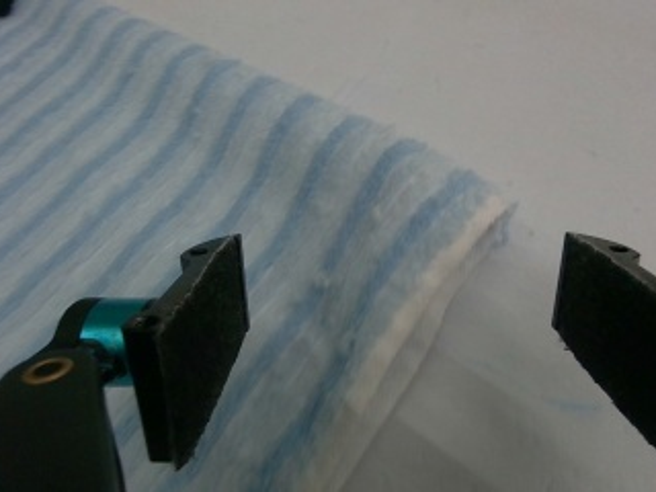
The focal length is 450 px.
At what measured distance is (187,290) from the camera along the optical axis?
0.255ft

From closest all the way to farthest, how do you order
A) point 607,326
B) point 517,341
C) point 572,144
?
point 607,326, point 517,341, point 572,144

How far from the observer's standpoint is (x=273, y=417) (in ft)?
0.38

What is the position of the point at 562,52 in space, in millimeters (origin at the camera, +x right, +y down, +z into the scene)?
(89, -73, 162)

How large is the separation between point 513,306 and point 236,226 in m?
0.09

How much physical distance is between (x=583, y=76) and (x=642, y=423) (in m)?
0.13

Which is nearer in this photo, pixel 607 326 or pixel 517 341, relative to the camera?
pixel 607 326

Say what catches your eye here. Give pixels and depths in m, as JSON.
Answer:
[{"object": "towel", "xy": [128, 154], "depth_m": 0.167}]

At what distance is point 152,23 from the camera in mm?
193

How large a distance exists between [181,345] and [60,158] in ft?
0.44

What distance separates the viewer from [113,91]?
18.5 cm

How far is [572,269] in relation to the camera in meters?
0.09

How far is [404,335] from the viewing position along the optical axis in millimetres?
115

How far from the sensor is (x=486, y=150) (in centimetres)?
14.6

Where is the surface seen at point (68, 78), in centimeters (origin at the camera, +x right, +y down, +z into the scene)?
(-10.9, -7.0, 19.2)

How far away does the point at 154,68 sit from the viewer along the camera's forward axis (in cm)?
18.2

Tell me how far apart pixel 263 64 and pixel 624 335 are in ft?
0.52

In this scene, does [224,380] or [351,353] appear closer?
[224,380]
